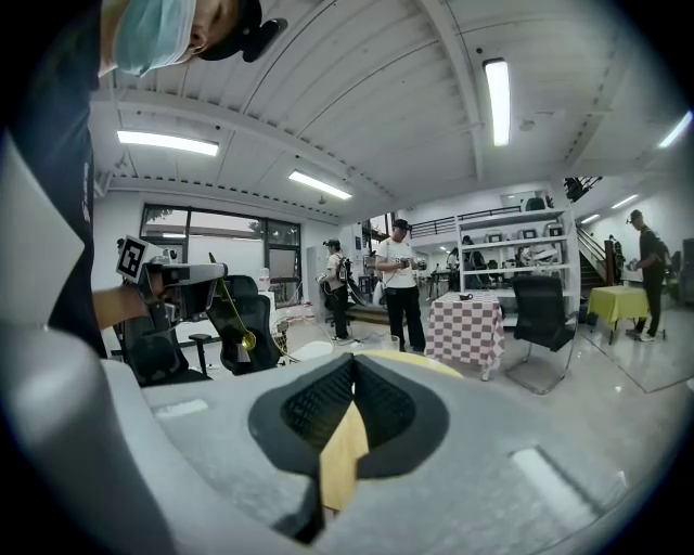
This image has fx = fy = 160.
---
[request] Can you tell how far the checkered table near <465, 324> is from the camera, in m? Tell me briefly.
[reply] Estimated at 1.3 metres.
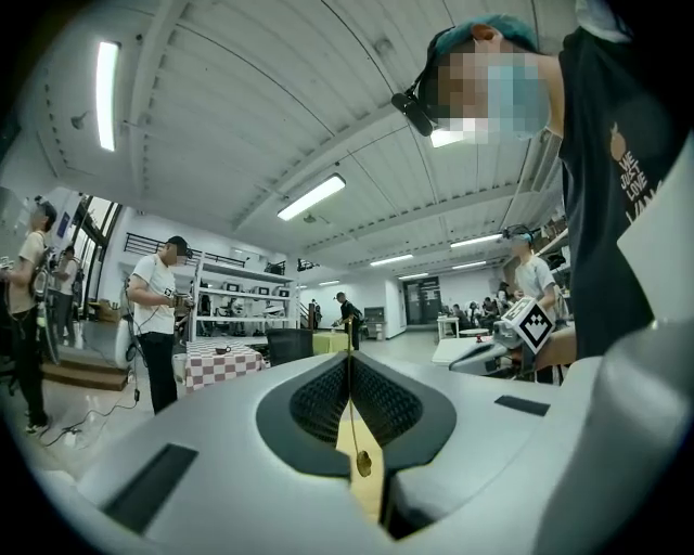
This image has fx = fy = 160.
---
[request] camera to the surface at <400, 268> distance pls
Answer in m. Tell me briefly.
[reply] 6.1 metres, roughly.
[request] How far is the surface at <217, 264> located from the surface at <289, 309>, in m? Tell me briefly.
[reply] My estimate is 2.0 metres.
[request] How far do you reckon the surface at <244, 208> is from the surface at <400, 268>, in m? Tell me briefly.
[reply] Best guess: 5.4 metres.
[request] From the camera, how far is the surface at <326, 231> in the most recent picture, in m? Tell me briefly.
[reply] Its depth is about 3.7 metres.
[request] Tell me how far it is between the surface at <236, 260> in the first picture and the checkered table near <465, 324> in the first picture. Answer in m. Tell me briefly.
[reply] It's about 4.3 metres.
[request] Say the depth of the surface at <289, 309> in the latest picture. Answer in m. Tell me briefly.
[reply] Looks like 3.7 metres.
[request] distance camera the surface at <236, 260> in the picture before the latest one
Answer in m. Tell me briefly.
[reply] I'd estimate 3.3 metres.
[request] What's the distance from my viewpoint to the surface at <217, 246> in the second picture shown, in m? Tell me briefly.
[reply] I'd say 6.5 metres.
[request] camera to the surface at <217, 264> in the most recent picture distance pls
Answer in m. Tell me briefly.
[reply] Close to 2.2 metres.
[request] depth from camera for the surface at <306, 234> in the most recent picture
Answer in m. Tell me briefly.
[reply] Maybe 3.8 metres.
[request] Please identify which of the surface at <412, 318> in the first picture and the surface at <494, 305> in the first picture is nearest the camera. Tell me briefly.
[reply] That would be the surface at <494, 305> in the first picture.
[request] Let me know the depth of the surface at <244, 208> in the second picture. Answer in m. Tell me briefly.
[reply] The camera is 2.6 metres from the surface at <244, 208> in the second picture.
